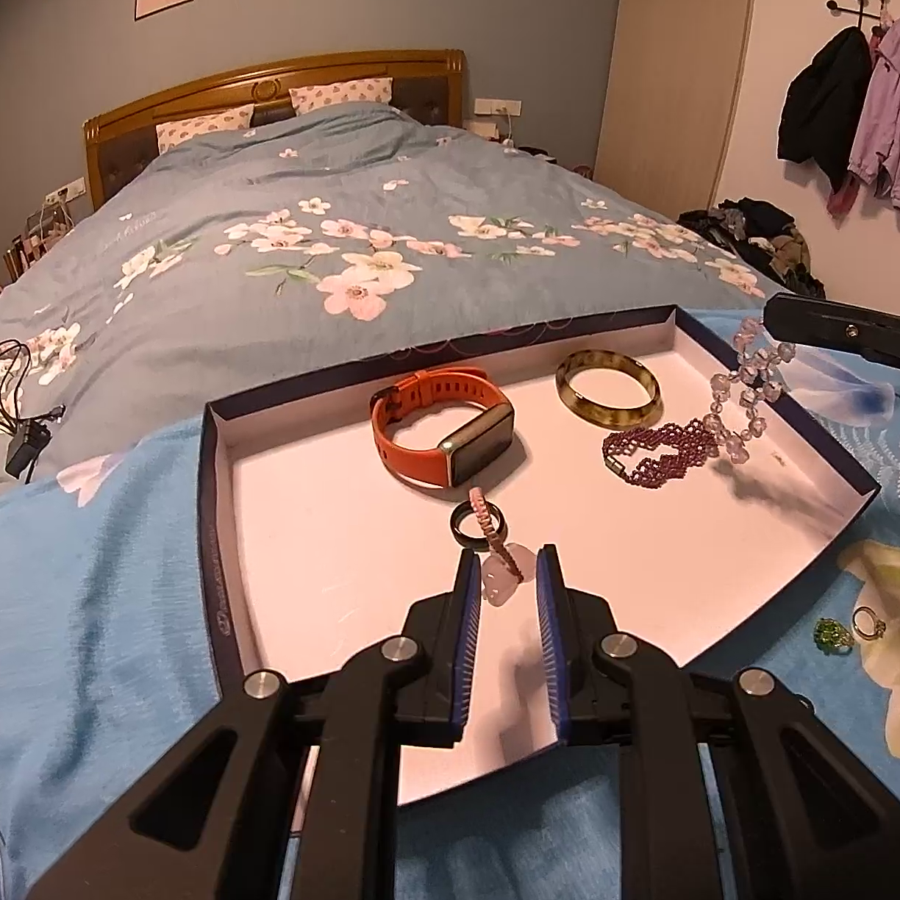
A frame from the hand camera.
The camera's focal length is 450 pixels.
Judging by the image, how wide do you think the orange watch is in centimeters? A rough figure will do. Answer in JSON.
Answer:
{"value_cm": 7}
